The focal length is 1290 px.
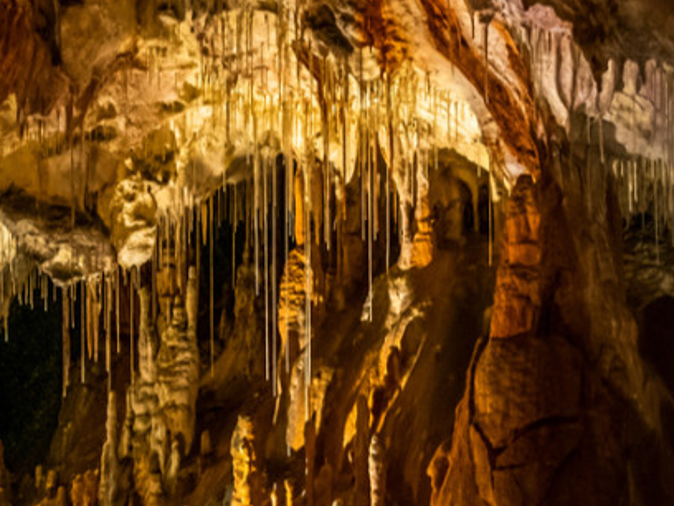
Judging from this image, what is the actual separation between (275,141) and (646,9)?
6.62 metres

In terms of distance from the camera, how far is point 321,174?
597 inches

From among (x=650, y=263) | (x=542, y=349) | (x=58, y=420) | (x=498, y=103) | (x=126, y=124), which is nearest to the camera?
(x=542, y=349)

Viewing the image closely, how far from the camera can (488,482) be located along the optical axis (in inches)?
340

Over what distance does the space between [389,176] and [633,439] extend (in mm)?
6947

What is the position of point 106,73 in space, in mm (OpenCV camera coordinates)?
(-2110, -1646, 12203)

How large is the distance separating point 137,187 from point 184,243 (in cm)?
219

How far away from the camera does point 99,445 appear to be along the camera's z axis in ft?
60.5

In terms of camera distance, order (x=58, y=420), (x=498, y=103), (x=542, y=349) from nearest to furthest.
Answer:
(x=542, y=349)
(x=498, y=103)
(x=58, y=420)

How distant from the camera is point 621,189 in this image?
14.2 m

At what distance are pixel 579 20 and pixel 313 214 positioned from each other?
6.83 meters

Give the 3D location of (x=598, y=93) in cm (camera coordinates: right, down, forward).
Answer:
(193, -118, 945)

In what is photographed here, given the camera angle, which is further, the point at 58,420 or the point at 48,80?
the point at 58,420

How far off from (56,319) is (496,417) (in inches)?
568

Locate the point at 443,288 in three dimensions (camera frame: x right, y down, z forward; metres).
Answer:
(1.13, 0.38, 13.61)

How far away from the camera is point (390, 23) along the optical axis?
433 inches

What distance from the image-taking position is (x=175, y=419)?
15.6 meters

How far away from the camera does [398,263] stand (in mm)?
14357

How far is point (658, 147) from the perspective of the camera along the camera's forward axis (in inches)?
430

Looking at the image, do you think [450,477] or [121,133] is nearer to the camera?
[450,477]

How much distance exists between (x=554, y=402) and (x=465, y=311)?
16.3 ft

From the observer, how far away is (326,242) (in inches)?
587

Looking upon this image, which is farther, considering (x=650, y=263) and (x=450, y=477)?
(x=650, y=263)
